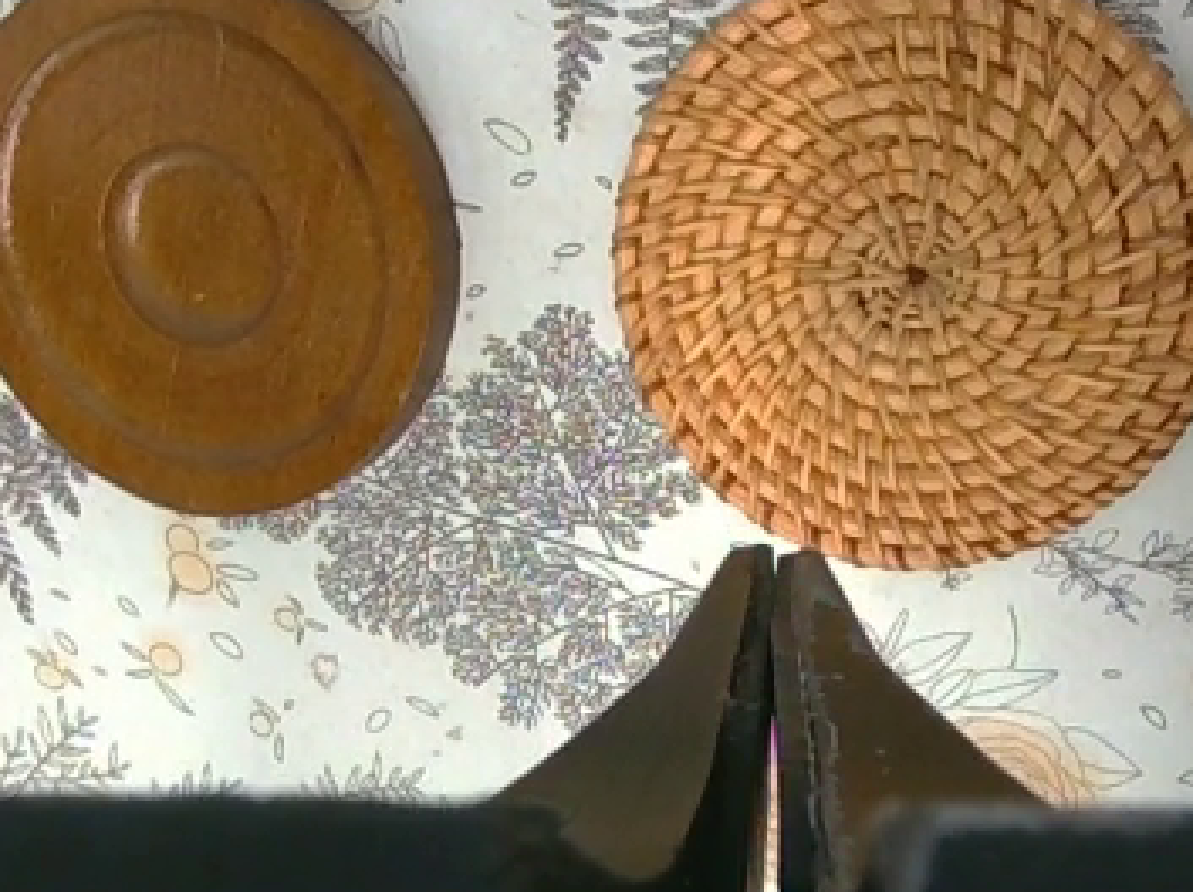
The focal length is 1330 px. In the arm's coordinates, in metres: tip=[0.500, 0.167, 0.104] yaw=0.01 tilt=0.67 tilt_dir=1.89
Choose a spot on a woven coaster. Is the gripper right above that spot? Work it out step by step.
Woven coaster: at (917, 244)
Spot straight below the gripper: (905, 400)
Offset right in the image: about 0.001 m
Offset up in the image: about 0.027 m
Image right, in the arm's axes = (cos(yaw), sin(yaw)) = (cos(0.01), sin(0.01)) = (1.000, 0.010)
Image up, in the arm's axes = (-sin(yaw), cos(yaw)) = (-0.010, 1.000)
Move = offset right * image right + offset up * image up = 0.001 * (1.000, 0.010) + 0.027 * (-0.010, 1.000) = (0.001, 0.027) m
Target = tip + move = (0.500, 0.167) + (0.001, 0.027) = (0.501, 0.194) m
Length of the move = sqrt(0.001^2 + 0.027^2) = 0.027 m
Lined up (within 0.02 m)? 0.027 >= 0.02, so no
